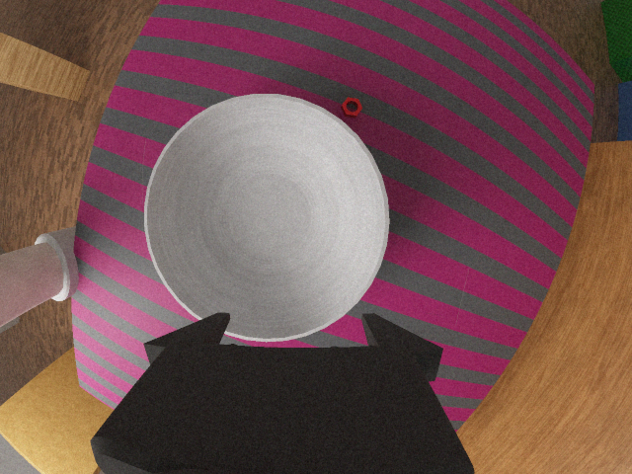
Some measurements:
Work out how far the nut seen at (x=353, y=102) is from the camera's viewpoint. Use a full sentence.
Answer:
The distance between the camera and the nut seen at (x=353, y=102) comes out to 21.6 centimetres.
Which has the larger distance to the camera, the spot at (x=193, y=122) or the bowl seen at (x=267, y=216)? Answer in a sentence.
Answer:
Of the pair the spot at (x=193, y=122) and the bowl seen at (x=267, y=216), the one farther out is the bowl seen at (x=267, y=216).
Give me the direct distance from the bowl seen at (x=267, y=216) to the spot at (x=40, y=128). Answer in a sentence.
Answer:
A straight line from the bowl seen at (x=267, y=216) to the spot at (x=40, y=128) would be 176.4 centimetres long.
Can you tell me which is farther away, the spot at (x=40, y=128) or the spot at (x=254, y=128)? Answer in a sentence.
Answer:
Measured from the camera, the farther of the spot at (x=40, y=128) and the spot at (x=254, y=128) is the spot at (x=40, y=128).
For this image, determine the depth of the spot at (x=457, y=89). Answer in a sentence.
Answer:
The camera sees the spot at (x=457, y=89) at a depth of 21.9 centimetres.
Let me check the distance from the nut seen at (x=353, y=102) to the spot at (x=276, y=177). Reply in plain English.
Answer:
Straight-line distance, the nut seen at (x=353, y=102) to the spot at (x=276, y=177): 9.6 centimetres.
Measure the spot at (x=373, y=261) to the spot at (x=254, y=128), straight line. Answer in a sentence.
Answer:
The direct distance between the spot at (x=373, y=261) and the spot at (x=254, y=128) works out to 13.8 centimetres.
